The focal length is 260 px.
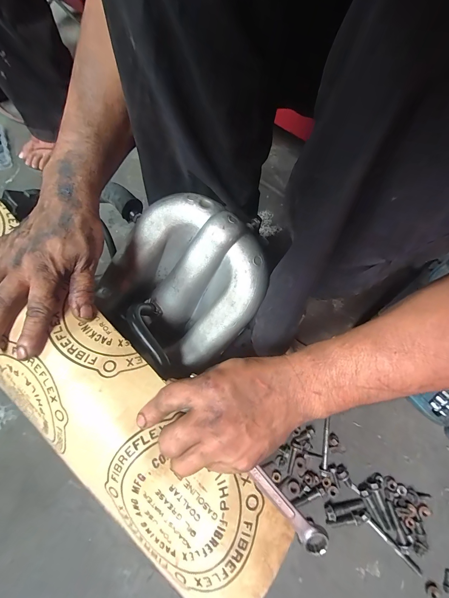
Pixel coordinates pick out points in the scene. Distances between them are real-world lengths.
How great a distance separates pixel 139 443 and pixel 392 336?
23.3cm

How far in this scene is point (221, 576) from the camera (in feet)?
0.69

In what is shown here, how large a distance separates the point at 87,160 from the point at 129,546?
1.682ft

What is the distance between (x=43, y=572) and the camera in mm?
362

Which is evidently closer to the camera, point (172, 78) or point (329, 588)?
point (172, 78)

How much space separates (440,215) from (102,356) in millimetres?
284

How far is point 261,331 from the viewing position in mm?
325

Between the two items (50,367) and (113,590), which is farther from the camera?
(113,590)

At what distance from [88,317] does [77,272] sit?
4.7cm

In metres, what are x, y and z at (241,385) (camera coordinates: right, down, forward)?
(0.014, 0.070, 0.206)

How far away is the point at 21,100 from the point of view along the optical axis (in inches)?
21.83

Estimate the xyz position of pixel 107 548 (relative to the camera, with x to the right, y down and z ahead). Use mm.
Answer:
(-170, 365, 374)

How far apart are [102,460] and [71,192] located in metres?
0.25

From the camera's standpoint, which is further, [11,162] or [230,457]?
[11,162]

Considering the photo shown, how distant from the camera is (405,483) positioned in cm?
39.5

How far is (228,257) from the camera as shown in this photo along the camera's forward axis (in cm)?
32.6

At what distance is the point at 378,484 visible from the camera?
390mm

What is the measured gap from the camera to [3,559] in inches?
14.54

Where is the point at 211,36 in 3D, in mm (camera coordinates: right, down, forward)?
(-9, -192, 187)

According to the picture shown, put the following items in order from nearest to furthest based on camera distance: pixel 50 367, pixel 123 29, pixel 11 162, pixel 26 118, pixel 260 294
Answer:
1. pixel 123 29
2. pixel 50 367
3. pixel 260 294
4. pixel 26 118
5. pixel 11 162

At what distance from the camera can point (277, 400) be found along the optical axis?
21.4 centimetres

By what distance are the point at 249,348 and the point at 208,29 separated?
0.37 meters

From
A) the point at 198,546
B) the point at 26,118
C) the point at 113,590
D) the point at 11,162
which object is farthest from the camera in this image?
the point at 11,162
